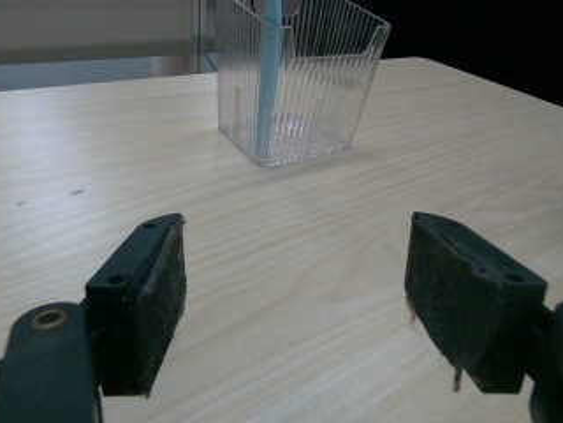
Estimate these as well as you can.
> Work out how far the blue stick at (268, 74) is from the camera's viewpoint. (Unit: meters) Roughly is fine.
0.26 meters
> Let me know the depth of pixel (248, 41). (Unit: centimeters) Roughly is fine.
26 centimeters
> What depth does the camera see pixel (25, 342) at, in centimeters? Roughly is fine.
6 centimeters
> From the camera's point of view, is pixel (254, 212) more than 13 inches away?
no
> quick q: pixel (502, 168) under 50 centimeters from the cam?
yes
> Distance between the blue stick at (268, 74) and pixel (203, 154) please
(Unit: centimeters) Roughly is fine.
9 centimeters
